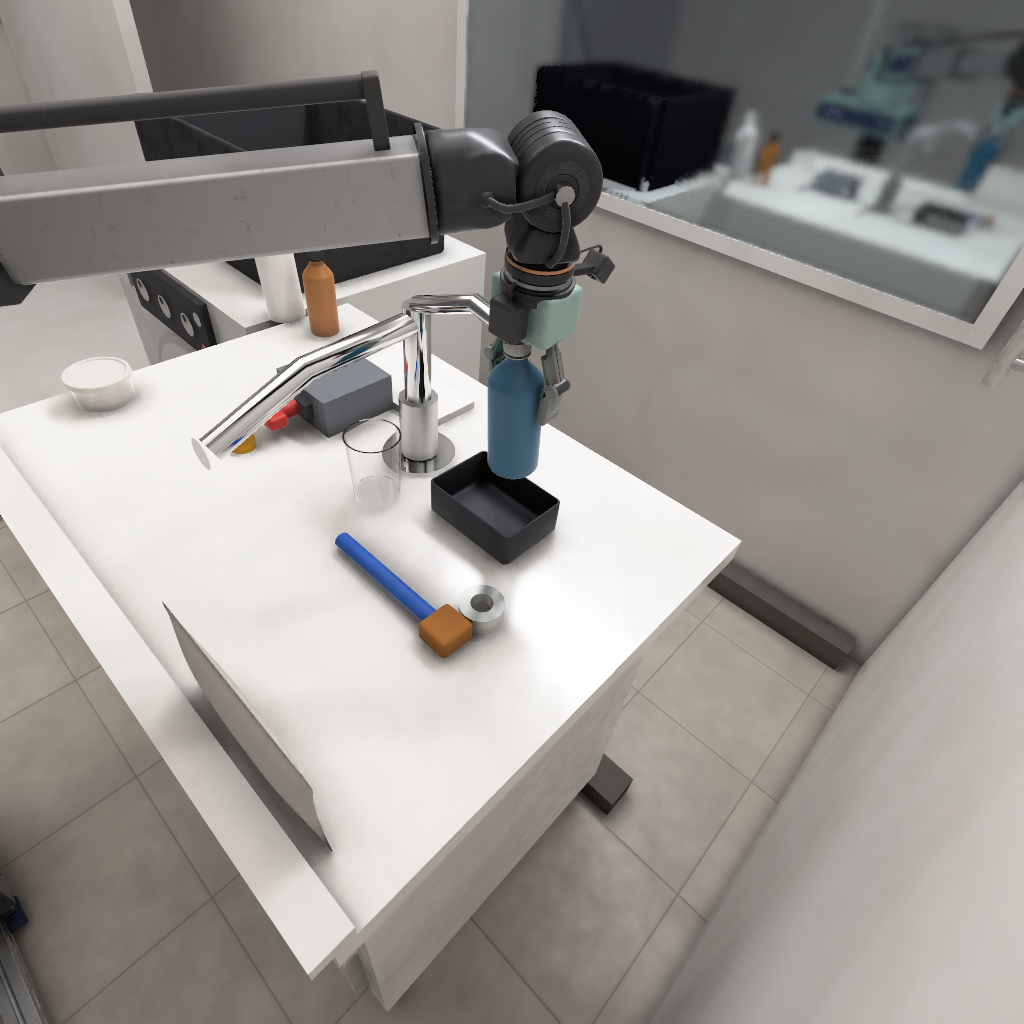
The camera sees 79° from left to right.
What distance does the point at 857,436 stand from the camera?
145.1 cm

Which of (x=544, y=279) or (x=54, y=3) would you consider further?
(x=54, y=3)

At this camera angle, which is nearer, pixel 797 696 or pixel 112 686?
pixel 112 686

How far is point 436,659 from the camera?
65.2 centimetres

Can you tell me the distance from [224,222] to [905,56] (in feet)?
4.008

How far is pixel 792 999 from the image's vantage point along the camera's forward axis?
52.0 centimetres

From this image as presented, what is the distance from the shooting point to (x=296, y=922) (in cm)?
45.7

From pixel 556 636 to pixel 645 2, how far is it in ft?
4.537

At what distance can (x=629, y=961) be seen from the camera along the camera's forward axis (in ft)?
3.903

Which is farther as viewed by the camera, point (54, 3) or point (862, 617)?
point (54, 3)

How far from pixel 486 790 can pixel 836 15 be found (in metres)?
1.396

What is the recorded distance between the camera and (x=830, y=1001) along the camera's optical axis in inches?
17.58

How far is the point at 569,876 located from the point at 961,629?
890mm

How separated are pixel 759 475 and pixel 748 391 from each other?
23.9cm

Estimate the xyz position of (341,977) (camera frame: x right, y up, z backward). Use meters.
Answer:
(-0.313, -0.854, -1.134)

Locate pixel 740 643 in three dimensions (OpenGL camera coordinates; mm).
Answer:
(651, -374, -1760)

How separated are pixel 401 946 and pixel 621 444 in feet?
4.862

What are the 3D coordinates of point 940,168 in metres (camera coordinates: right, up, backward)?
(0.763, 0.612, -1.100)

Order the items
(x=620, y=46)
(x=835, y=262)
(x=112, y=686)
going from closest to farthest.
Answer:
(x=835, y=262), (x=620, y=46), (x=112, y=686)

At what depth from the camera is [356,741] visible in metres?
0.581

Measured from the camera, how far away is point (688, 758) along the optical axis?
1.497 metres

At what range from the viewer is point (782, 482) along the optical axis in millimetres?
1642

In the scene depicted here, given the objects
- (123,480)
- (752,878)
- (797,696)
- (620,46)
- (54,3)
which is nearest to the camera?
(123,480)
